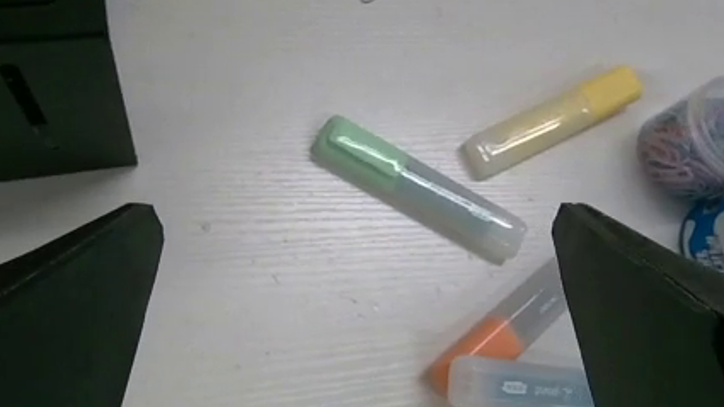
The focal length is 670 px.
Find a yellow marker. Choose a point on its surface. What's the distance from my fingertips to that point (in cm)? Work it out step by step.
Where the fingertips would meet: pixel (354, 216), depth ≈ 14.9 cm
Yellow marker: pixel (551, 121), depth ≈ 37.5 cm
Ahead = object depth - fingertip depth = 37.5 - 14.9 = 22.6 cm
Right of the fingertips ≈ 10.1 cm
Down from the fingertips ≈ -2.9 cm
Distance = sqrt(ahead^2 + right^2 + down^2) = sqrt(22.6^2 + 10.1^2 + (-2.9)^2) = 24.9 cm
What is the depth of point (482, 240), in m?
0.34
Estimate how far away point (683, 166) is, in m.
0.37
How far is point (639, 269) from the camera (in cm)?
10.3
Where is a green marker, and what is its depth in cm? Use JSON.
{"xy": [419, 189], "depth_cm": 34.2}
